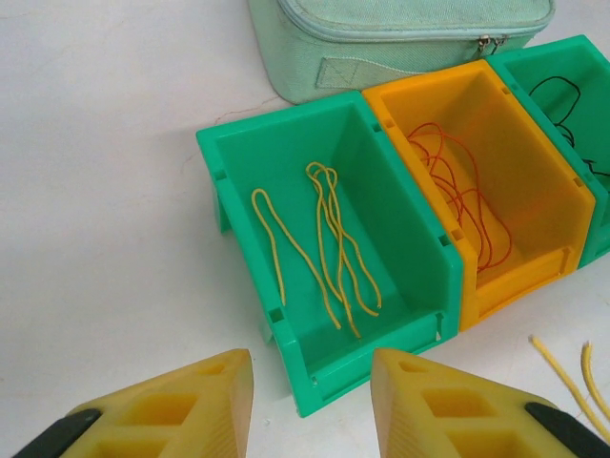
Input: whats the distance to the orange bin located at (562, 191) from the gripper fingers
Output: ~26.4 cm
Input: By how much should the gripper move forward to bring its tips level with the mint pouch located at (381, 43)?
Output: ~25.7 cm
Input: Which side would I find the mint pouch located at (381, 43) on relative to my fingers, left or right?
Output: right
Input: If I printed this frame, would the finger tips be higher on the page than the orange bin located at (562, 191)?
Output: no
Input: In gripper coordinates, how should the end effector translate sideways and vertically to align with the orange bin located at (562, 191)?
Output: right by 18.5 cm, then down by 2.1 cm
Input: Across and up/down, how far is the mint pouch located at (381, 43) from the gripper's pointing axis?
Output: right by 5.6 cm, then up by 7.6 cm
